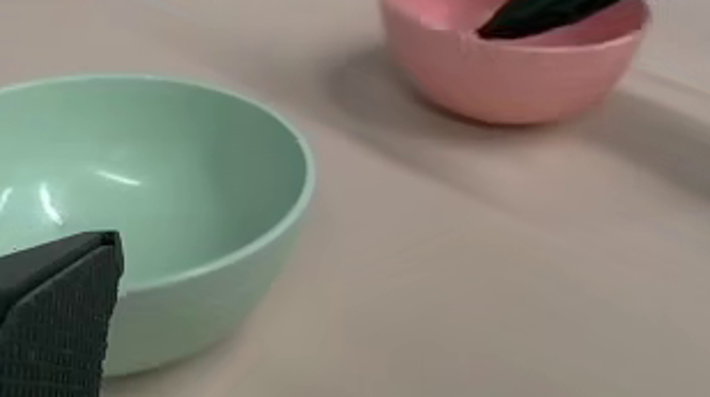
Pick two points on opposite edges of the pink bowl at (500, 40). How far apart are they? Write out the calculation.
Actual size ≈ 11.4 cm
Edge pixels: (387, 40), (642, 40)
Size in pixels = 642 - 387 = 255 px
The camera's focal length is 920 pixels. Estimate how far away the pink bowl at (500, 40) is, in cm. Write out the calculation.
Depth = focal length × actual size / size in pixels = 920 × 11.4 / 255 = 41.1 cm
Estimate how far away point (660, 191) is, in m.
0.397
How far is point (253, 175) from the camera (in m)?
0.320
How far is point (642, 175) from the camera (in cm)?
40.9
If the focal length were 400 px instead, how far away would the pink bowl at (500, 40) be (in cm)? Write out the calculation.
Depth = focal length × actual size / size in pixels = 400 × 11.4 / 255 = 17.9 cm
